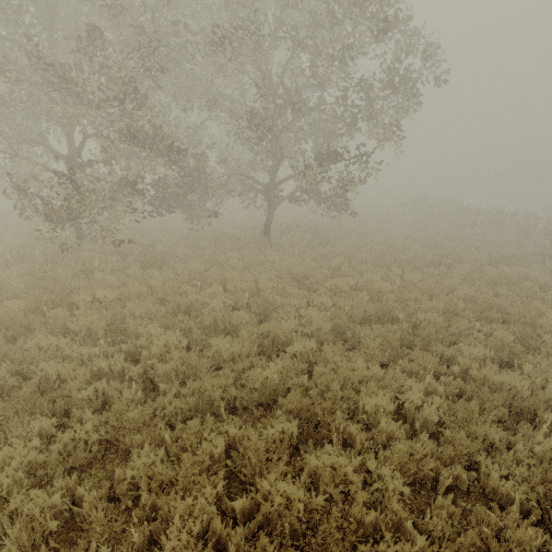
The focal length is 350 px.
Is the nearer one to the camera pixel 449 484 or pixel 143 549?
pixel 143 549

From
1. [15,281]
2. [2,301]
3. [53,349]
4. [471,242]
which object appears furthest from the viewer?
[471,242]

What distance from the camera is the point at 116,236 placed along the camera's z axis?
15.3 meters

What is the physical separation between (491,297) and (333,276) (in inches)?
186

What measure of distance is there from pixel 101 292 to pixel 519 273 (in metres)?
14.2

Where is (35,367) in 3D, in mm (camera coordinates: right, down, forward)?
(-3709, 1438, 5412)

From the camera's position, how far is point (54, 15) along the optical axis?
10.8 meters

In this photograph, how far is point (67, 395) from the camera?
5.29 m

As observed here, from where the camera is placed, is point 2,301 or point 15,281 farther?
point 15,281

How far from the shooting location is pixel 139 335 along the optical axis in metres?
6.73

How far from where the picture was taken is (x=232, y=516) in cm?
359

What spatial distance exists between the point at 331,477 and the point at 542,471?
2824mm

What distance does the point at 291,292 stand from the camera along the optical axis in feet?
33.1

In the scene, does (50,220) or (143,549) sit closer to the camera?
(143,549)

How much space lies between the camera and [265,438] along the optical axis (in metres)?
4.41

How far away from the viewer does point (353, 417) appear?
5.25m

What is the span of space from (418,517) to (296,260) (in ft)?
28.8

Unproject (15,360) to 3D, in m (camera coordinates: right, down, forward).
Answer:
(-4.02, 1.32, 5.44)

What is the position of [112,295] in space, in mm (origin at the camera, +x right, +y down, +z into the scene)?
(-3853, 496, 8349)

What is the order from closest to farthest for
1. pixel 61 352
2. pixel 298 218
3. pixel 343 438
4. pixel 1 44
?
pixel 343 438 → pixel 61 352 → pixel 1 44 → pixel 298 218

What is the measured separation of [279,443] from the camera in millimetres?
4378

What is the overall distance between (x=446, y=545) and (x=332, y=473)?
1281 mm

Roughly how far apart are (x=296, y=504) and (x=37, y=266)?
32.4 feet
